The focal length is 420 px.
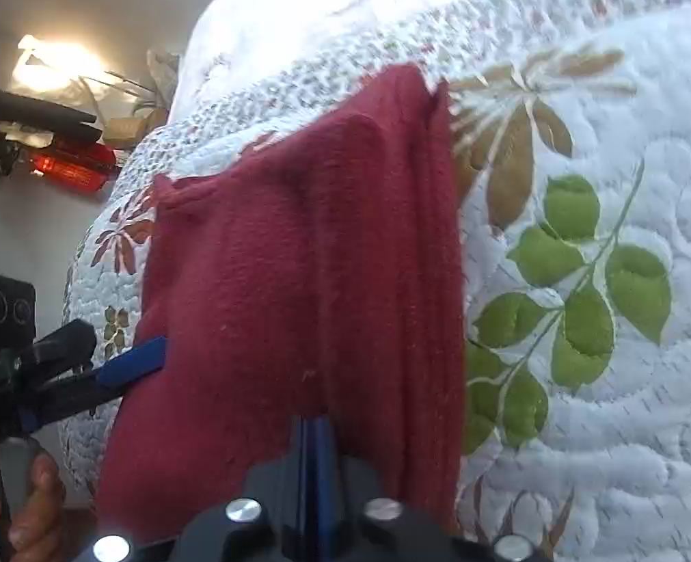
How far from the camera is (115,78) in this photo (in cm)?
238.9

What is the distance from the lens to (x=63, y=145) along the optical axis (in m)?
1.93

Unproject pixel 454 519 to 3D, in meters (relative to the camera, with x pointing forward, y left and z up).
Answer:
(0.116, -0.037, -0.075)

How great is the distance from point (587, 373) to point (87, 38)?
3.07 metres

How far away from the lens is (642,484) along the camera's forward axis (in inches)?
3.62

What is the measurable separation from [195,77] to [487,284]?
4.000 feet

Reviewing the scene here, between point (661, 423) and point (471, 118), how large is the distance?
0.13 m

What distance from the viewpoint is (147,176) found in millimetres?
542

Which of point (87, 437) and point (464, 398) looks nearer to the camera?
point (464, 398)

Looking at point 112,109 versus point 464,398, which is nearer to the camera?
point 464,398

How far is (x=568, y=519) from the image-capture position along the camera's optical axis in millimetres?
102

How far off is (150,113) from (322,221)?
9.477 feet

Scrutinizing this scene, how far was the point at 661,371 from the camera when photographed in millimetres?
97

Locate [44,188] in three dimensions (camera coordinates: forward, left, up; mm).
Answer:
(2036, 1805, 624)

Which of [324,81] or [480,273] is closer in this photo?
[480,273]

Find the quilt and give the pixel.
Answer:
(650, 221)

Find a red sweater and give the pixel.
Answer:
(307, 290)

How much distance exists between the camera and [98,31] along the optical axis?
1.99 metres

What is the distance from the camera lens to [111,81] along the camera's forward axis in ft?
7.79
